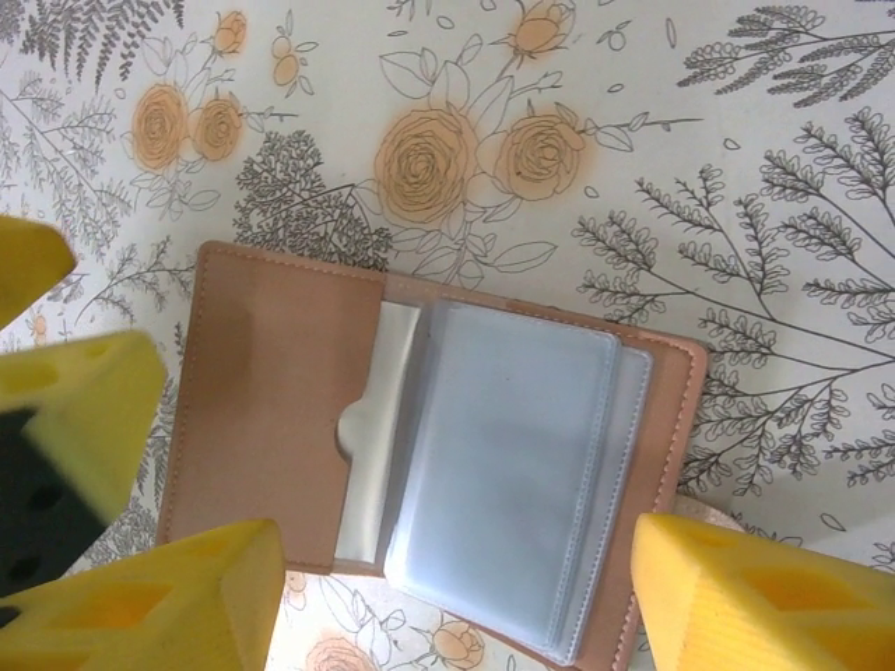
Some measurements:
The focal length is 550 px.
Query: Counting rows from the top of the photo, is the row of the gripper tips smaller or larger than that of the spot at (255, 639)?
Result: smaller
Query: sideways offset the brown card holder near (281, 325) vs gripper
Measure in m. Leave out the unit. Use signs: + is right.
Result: -0.055
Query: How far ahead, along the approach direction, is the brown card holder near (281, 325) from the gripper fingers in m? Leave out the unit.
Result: 0.090
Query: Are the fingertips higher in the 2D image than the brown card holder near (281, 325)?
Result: no
